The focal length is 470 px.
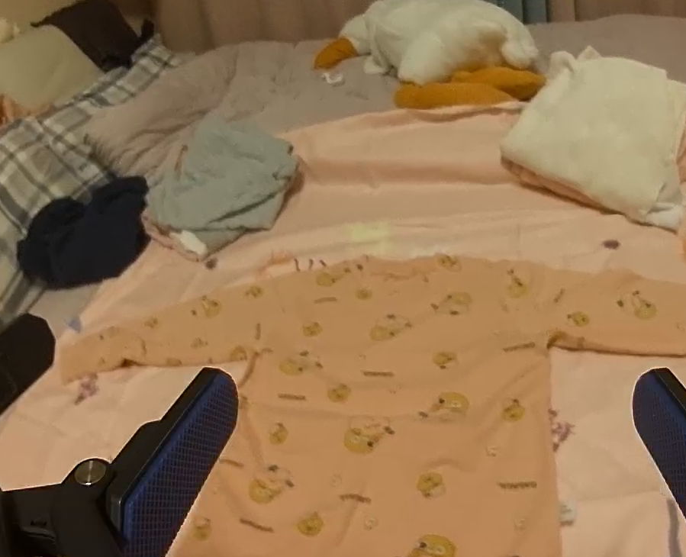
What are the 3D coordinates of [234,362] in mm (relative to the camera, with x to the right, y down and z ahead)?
(-133, 102, 550)

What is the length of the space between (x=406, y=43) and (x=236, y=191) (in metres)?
0.481

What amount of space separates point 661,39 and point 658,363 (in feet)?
3.370

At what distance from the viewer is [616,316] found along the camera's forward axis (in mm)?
451

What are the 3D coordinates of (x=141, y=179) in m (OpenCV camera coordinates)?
(-0.389, -0.174, 0.814)

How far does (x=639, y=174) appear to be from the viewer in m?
0.522

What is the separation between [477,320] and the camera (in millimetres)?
509

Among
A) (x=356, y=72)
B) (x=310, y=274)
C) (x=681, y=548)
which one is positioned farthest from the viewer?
(x=356, y=72)

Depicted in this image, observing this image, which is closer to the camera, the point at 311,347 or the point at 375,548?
the point at 375,548

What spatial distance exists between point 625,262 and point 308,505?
0.460 metres

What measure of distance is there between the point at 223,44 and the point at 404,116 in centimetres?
101.6

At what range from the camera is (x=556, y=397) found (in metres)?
0.407

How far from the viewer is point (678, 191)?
0.504 m

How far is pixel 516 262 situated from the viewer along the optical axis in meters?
0.561

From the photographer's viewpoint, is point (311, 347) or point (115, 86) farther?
point (115, 86)

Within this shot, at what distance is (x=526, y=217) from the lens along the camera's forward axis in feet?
2.035

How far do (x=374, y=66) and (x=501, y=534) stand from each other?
3.456ft

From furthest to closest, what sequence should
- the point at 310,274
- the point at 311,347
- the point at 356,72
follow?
the point at 356,72 > the point at 310,274 > the point at 311,347

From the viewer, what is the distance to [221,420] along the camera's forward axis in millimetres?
106

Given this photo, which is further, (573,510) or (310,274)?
(310,274)

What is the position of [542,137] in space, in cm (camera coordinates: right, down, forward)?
(28.3, -20.3, 60.5)

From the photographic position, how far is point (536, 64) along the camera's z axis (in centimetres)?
78.8

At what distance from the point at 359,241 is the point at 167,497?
60.0cm
